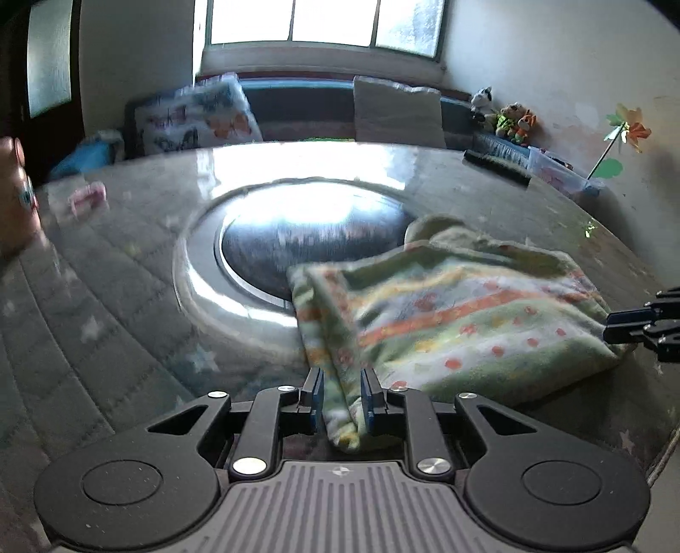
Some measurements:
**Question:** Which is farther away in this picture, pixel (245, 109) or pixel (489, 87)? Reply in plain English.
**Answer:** Pixel (489, 87) lies farther out.

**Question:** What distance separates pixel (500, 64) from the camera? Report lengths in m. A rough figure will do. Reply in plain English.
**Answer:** Its depth is about 1.7 meters.

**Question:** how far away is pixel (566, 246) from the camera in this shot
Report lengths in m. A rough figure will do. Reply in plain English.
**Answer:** About 0.4 meters from the camera.

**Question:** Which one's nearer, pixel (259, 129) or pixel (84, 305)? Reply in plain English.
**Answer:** It's pixel (84, 305).

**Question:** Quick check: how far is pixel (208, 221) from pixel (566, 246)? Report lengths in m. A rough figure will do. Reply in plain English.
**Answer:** It's about 0.5 meters.

